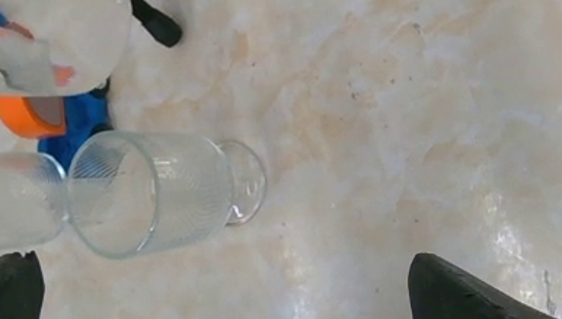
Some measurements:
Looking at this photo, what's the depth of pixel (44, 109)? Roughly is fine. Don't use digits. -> forty-three centimetres
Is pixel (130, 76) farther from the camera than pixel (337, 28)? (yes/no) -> yes
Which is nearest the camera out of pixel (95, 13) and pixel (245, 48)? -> pixel (95, 13)
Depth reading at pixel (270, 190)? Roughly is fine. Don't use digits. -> forty-one centimetres
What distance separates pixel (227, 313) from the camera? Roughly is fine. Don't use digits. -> forty-three centimetres
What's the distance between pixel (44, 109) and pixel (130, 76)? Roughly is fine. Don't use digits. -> seven centimetres
